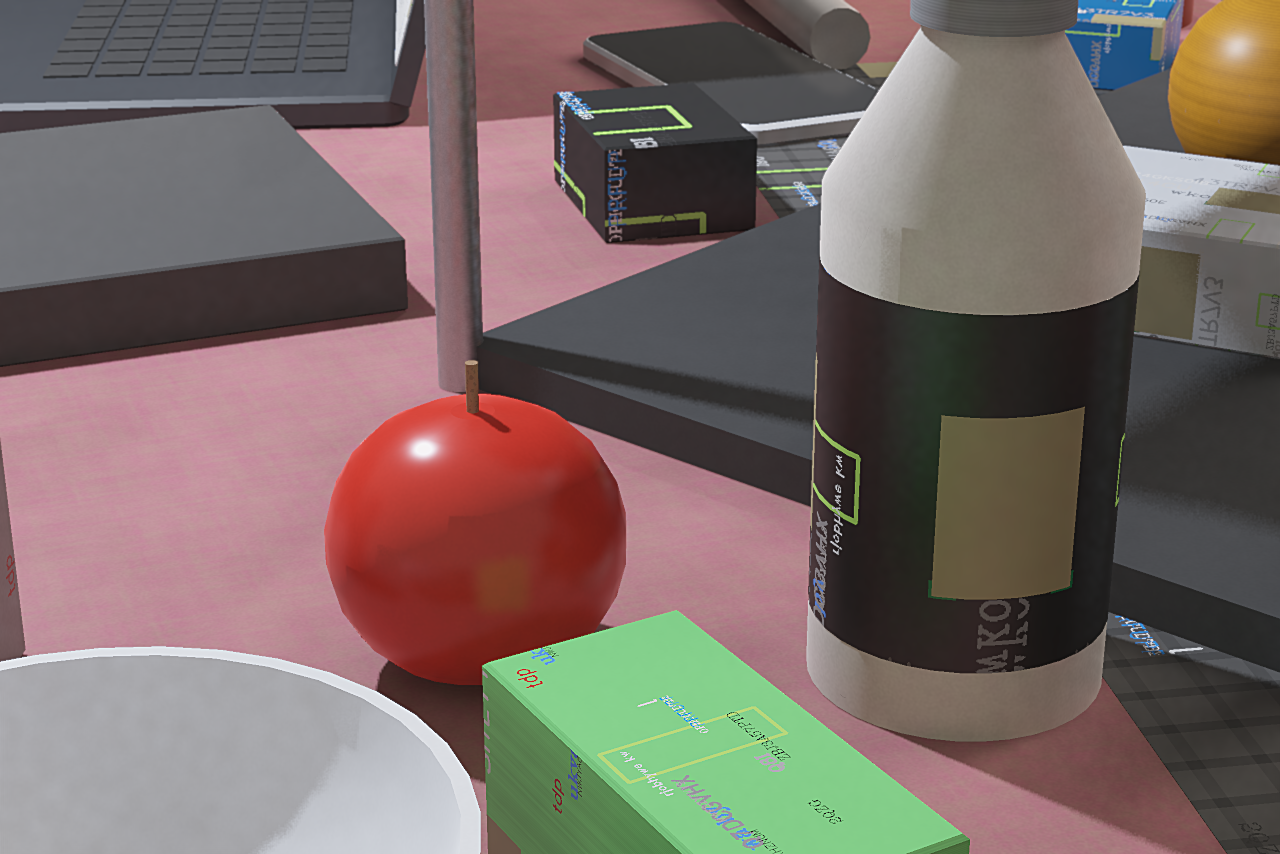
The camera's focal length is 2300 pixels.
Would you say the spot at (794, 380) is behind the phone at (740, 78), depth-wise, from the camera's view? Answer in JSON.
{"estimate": false}

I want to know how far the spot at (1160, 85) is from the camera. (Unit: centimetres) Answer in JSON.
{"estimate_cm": 84.1}

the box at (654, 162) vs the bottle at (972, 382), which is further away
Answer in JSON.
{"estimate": "box"}

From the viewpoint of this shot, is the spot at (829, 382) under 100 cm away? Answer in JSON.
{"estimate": true}

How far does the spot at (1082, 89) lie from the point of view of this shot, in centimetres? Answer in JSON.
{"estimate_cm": 41.3}

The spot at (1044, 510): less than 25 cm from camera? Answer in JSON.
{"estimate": false}

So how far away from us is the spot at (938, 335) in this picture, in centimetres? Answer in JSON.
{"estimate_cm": 41.1}

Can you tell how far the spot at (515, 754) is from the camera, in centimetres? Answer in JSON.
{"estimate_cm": 37.7}

